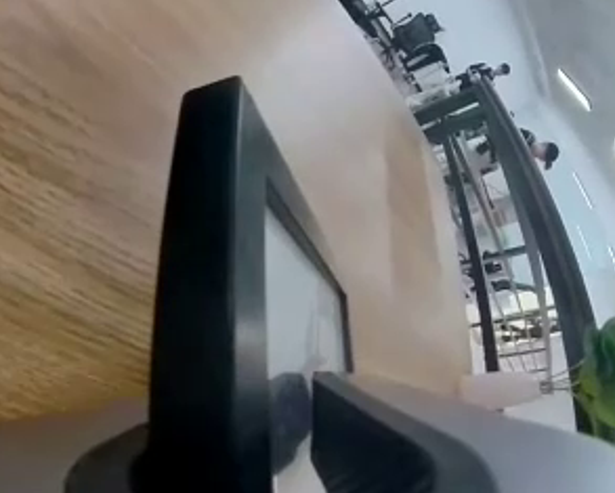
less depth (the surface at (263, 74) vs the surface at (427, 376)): surface at (263, 74)
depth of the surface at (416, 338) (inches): 16.4
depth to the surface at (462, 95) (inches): 44.5
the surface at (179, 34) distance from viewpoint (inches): 7.2
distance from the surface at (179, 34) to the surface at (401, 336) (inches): 15.1
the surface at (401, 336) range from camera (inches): 14.8
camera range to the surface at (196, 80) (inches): 7.5
